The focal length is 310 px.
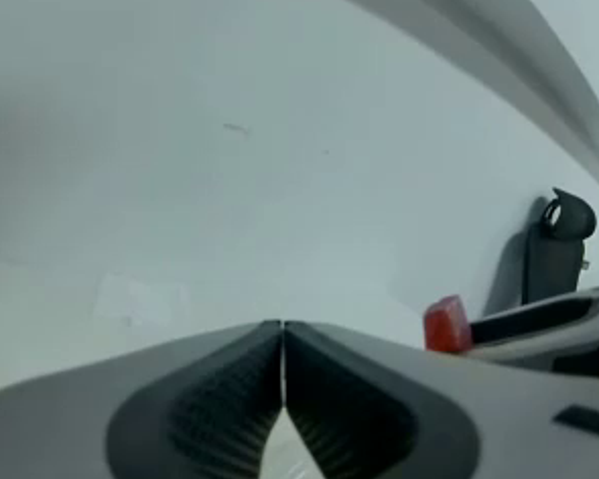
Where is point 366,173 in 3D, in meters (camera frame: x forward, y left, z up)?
(0.544, -0.124, 0.118)

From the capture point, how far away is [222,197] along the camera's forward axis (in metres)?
0.449

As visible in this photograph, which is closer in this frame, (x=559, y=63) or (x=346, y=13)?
(x=346, y=13)

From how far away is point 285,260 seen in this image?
539 mm

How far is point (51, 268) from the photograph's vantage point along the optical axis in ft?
1.242

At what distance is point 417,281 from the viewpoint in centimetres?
72.0

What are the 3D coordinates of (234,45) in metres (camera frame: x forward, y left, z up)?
(0.368, 0.092, 0.270)

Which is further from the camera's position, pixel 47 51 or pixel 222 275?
pixel 222 275

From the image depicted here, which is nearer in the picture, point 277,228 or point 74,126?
point 74,126

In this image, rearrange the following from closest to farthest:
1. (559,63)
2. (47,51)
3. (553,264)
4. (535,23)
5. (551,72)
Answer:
1. (47,51)
2. (535,23)
3. (559,63)
4. (551,72)
5. (553,264)

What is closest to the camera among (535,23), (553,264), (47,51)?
(47,51)

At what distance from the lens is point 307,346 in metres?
0.098

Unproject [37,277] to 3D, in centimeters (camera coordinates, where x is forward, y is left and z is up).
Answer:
(35.7, 36.4, -7.0)

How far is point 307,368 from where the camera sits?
0.326 feet

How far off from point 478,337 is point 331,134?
383 millimetres

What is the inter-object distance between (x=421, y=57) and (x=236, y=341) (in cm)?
61.5

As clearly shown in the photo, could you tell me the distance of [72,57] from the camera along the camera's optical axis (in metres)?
0.287

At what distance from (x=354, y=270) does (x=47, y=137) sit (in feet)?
1.852

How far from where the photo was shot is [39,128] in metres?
0.304

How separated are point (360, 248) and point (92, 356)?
472mm

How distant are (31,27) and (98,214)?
10.59 inches

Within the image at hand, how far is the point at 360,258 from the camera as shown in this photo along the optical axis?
61.3cm

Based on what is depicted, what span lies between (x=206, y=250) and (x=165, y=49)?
302 mm
